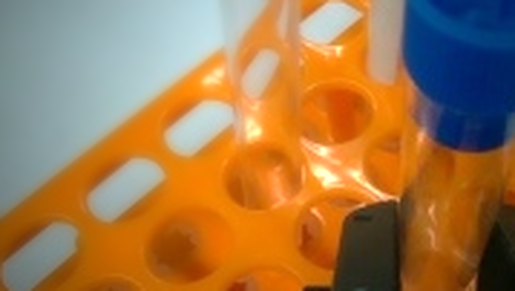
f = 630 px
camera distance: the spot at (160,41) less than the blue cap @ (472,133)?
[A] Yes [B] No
B

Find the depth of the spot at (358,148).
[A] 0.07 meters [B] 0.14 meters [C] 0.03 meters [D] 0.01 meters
B

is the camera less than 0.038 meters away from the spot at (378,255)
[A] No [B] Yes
A

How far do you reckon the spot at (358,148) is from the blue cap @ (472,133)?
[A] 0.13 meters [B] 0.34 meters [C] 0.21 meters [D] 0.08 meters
D

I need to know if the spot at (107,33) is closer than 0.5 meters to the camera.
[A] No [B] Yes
B

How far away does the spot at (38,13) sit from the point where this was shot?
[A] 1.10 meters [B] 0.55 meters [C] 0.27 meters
C

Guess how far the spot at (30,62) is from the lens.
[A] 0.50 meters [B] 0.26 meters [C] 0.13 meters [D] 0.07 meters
B

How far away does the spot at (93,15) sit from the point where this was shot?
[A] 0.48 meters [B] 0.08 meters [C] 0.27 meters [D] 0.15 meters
C

